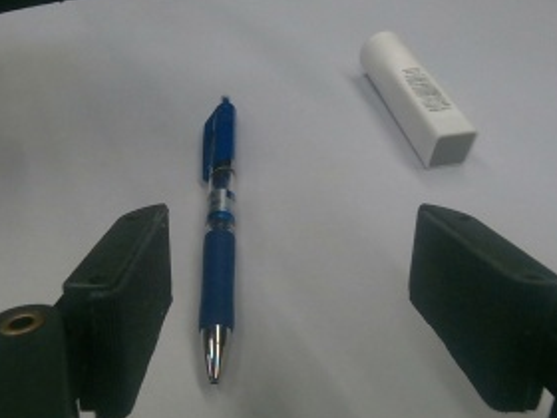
In this photo, of point column 532, row 309 and point column 257, row 6, the more distant one is point column 257, row 6.
From where the picture was taken, point column 432, row 38 is about 291 millimetres away.
From the viewpoint of this photo, point column 418, row 347 is 141 millimetres away.
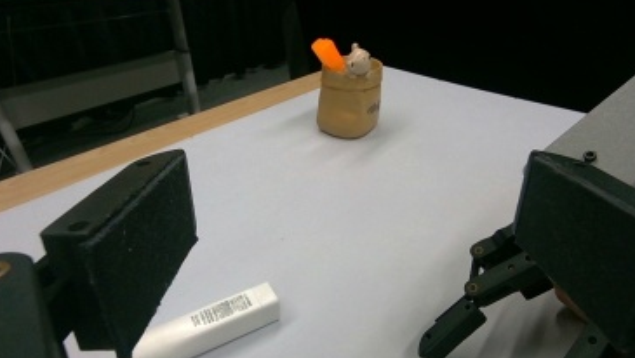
In this photo, of point column 260, row 193 and point column 571, row 134, the more distant one is point column 260, row 193.
From where the picture was taken, point column 613, row 106 is about 162 millimetres away.
From the viewpoint of this photo, point column 77, row 353 is 226 millimetres away.
